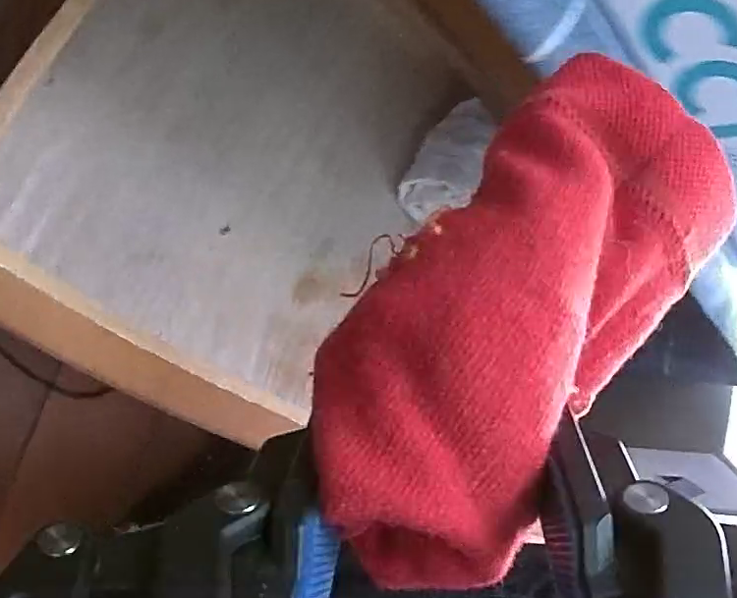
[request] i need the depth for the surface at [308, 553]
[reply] 3.1 inches
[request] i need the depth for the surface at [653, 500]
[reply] 2.8 inches
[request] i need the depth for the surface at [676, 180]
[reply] 4.0 inches
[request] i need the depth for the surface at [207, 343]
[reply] 12.9 inches
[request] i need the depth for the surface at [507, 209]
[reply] 3.8 inches
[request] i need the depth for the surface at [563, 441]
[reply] 3.5 inches
